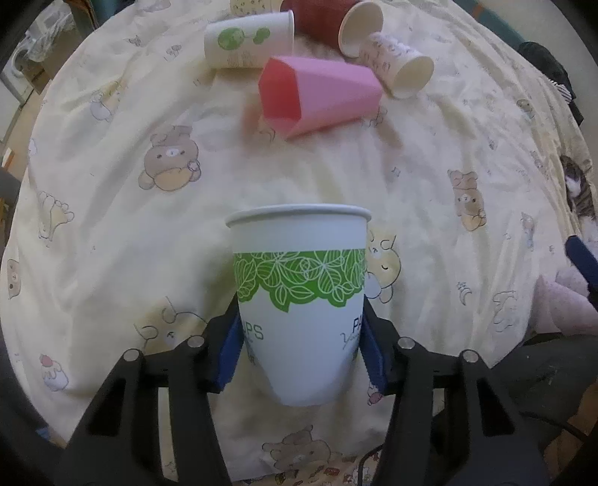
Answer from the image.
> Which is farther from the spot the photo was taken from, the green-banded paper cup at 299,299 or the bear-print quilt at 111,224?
The bear-print quilt.
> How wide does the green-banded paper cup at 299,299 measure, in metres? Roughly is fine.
0.05 m.
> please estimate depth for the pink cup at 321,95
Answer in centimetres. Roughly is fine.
14 cm.
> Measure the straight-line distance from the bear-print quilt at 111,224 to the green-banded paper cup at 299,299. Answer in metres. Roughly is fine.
0.15 m.
